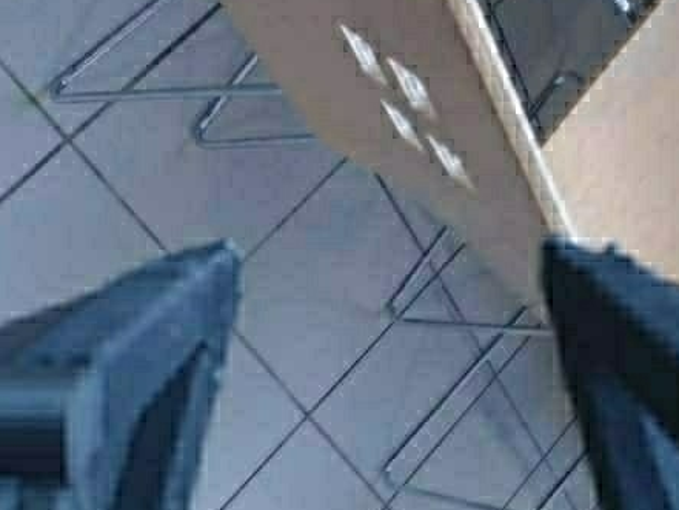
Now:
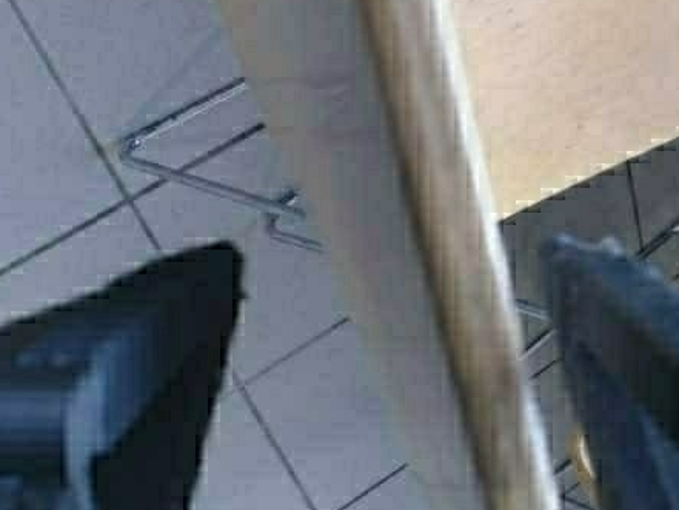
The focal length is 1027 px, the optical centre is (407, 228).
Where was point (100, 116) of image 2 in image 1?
[26, 66]
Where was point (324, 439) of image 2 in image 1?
[292, 334]
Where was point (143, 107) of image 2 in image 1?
[63, 51]
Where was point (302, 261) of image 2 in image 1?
[235, 170]
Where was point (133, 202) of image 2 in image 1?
[71, 141]
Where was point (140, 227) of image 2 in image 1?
[82, 162]
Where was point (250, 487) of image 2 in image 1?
[236, 391]
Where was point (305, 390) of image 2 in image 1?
[265, 291]
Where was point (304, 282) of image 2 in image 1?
[241, 190]
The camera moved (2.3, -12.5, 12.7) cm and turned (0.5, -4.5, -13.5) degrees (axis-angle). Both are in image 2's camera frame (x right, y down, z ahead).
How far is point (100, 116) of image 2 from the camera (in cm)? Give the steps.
In image 1: (26, 66)
Lens distortion: small
With the camera's turn undone = (26, 66) rotated by (-0.5, 4.5, 13.5) degrees = (161, 6)
Shift in y = 6 - 116 = -110 px
Pixels from centre = 6 - 228 = -222 px
Depth = (focal length × move down - pixels from centre × move ahead) / shift = (1027 × (-12.5) - (-222) × 12.7) / (-110) = (-12837.5 - (-2819.4)) / (-110) = -10018.1 / (-110) = 91.1 cm
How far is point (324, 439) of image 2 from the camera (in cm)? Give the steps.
In image 1: (292, 334)
Lens distortion: small
With the camera's turn undone = (292, 334) rotated by (-0.5, 4.5, 13.5) degrees = (350, 322)
Shift in y = 322 - 439 = -117 px
Pixels from centre = 322 - 228 = 94 px
Depth = (focal length × move down - pixels from centre × move ahead) / shift = (1027 × (-12.5) - 94 × 12.7) / (-117) = (-12837.5 - 1193.8) / (-117) = -14031.3 / (-117) = 119.9 cm
